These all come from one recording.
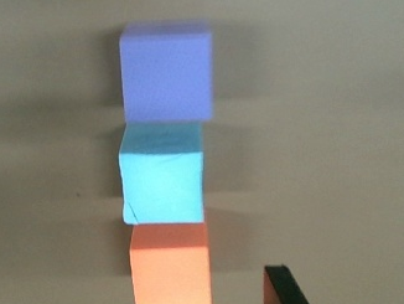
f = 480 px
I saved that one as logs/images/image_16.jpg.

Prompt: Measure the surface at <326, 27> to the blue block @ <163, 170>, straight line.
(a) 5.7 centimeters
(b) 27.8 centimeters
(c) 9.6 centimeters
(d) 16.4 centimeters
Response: d

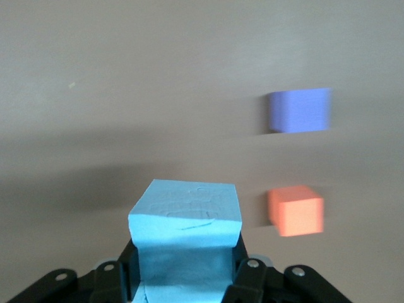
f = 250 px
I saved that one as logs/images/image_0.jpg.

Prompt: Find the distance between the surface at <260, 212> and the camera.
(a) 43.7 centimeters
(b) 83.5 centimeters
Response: a

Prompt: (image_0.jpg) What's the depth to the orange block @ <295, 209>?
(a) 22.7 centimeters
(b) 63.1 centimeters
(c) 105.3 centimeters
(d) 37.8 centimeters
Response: d

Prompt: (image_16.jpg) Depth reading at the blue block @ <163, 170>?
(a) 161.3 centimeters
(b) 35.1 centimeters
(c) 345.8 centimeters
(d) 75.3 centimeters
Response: b

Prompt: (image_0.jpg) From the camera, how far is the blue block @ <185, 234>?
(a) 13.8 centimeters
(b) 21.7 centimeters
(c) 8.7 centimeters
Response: a

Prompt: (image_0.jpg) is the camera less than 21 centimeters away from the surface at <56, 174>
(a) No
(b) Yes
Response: a

